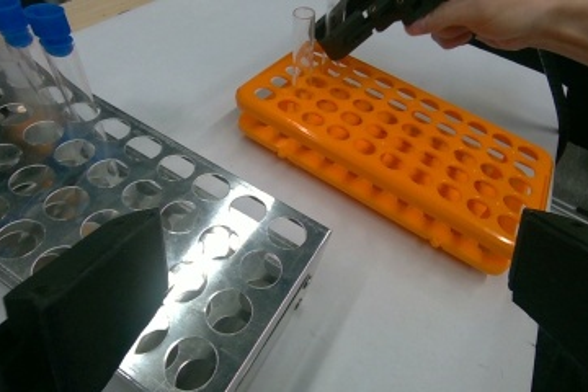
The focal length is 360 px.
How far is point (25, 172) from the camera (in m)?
0.17
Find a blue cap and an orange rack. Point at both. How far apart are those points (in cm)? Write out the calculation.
Blue cap: at (46, 18), depth ≈ 16.2 cm
Orange rack: at (432, 165), depth ≈ 27.2 cm
Gap in the image plane ≈ 22.4 cm
Depth gap = 27.2 - 16.2 = 11.0 cm
Distance = sqrt(gap in the image plane^2 + depth gap^2) = sqrt(22.4^2 + 11.0^2) = 25.0 cm
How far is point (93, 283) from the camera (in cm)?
6.2
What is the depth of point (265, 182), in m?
0.29
